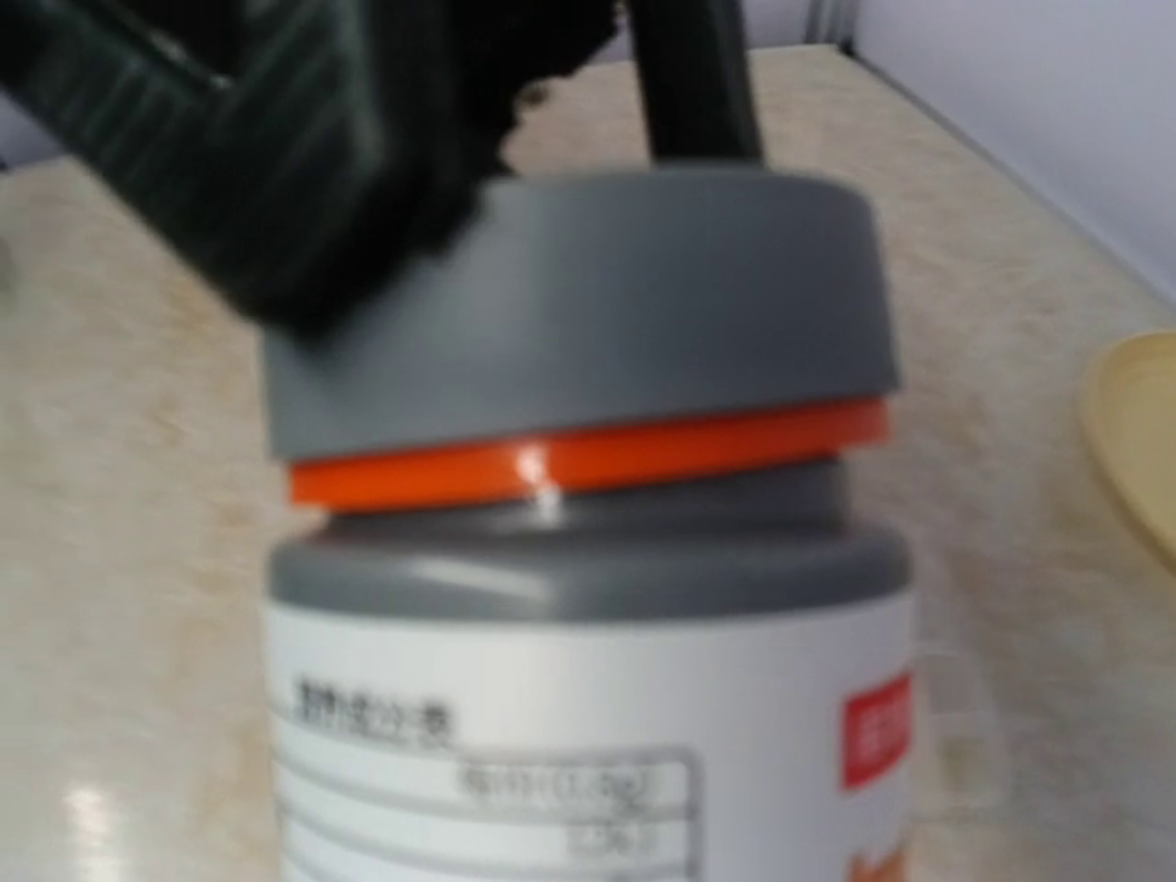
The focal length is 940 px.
the grey cap near 684,293 real width	0.014 m
length (the grey cap near 684,293)	0.042 m
depth reading for the tan plate near 1129,395	0.459 m
